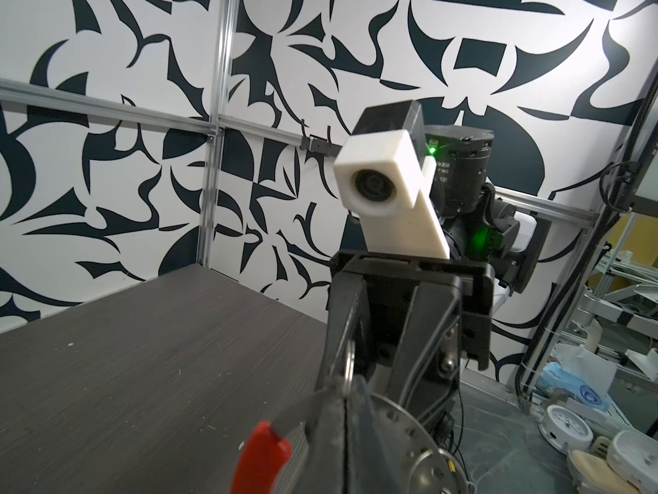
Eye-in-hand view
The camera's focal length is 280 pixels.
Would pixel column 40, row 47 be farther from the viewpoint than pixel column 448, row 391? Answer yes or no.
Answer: yes
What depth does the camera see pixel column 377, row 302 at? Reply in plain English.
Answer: It's about 16.6 centimeters away.
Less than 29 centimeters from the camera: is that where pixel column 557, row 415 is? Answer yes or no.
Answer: no
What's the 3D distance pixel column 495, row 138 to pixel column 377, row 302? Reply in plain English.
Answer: I'd say 62.6 centimeters.
